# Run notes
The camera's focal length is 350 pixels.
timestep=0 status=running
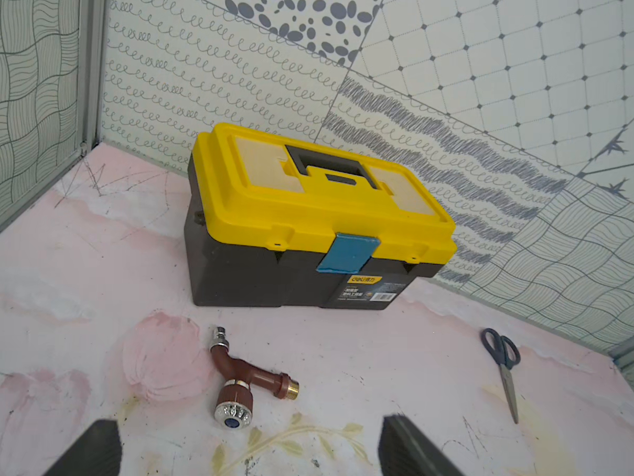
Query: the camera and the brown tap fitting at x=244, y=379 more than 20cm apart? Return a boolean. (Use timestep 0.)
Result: True
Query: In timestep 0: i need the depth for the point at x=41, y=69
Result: ~43.1cm
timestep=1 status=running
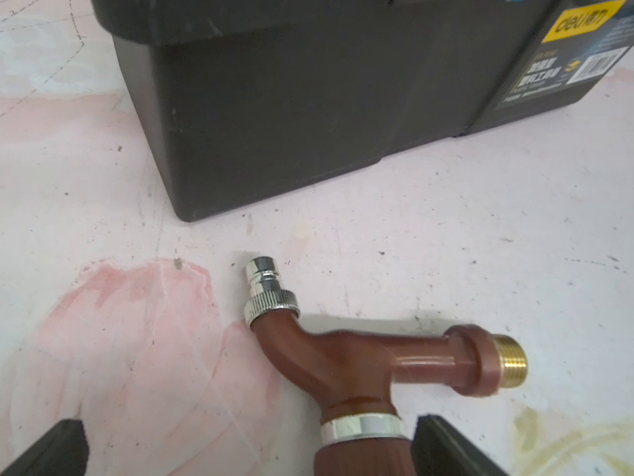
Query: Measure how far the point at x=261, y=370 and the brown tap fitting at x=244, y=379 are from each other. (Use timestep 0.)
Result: ~2.4cm
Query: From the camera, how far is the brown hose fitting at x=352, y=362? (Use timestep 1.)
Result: ~13.9cm
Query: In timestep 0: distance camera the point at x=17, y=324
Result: ~31.9cm
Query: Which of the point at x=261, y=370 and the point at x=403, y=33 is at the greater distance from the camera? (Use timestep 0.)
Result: The point at x=403, y=33
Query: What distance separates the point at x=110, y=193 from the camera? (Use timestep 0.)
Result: ~51.0cm
